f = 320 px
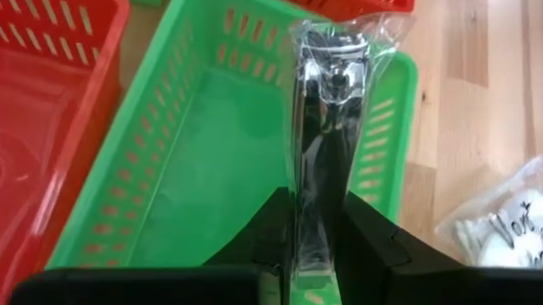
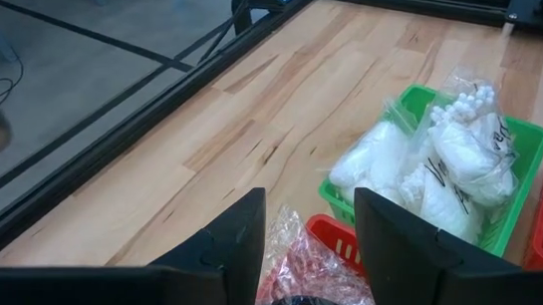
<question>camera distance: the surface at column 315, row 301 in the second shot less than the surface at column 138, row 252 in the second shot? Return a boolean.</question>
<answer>True</answer>
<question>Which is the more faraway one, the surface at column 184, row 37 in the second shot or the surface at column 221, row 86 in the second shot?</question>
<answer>The more distant is the surface at column 184, row 37 in the second shot.</answer>
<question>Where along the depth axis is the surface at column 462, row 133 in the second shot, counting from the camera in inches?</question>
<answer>I'd say 7.7 inches.</answer>
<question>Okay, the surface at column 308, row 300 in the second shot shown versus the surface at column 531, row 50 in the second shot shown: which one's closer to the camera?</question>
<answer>That would be the surface at column 308, row 300 in the second shot shown.</answer>
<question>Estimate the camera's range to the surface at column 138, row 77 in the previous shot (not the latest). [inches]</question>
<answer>Around 4.7 inches.</answer>
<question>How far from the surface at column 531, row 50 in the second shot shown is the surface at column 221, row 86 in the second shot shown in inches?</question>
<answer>Somewhere around 15.9 inches.</answer>
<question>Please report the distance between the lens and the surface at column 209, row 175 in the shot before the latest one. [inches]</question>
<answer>About 6.8 inches.</answer>
